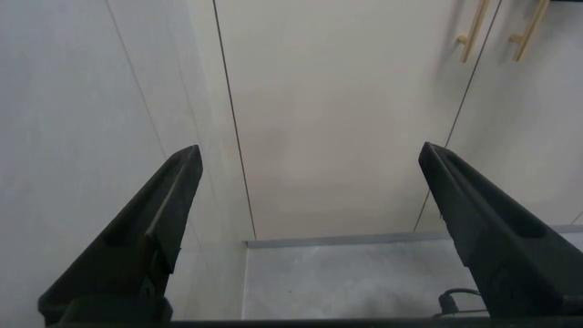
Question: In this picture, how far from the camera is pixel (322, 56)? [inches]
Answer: About 18 inches.

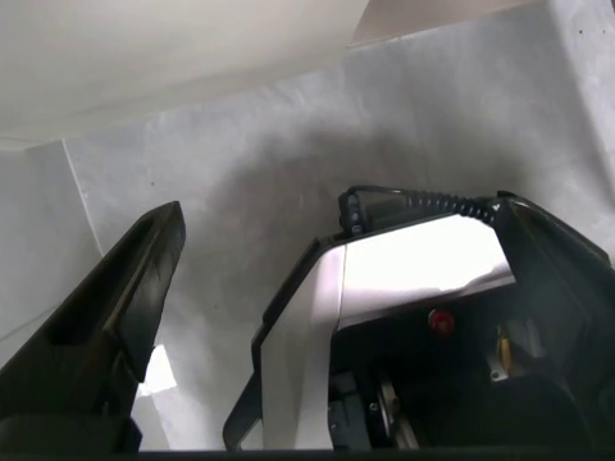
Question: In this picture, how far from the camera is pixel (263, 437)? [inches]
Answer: About 20 inches.

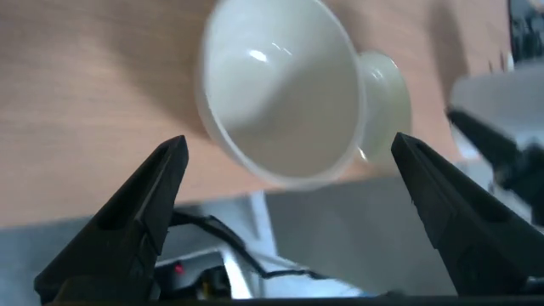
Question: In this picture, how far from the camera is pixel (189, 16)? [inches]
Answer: About 10 inches.

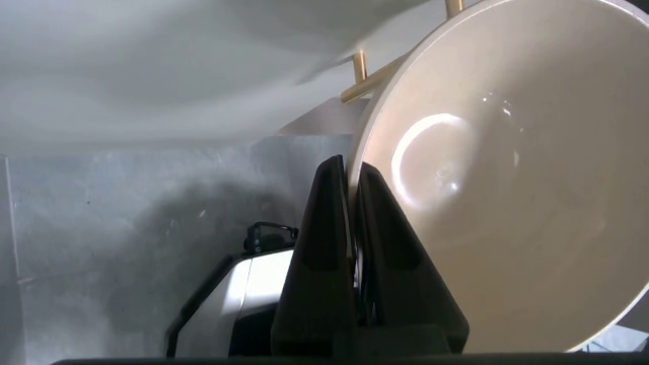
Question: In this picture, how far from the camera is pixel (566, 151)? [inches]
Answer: About 7 inches.

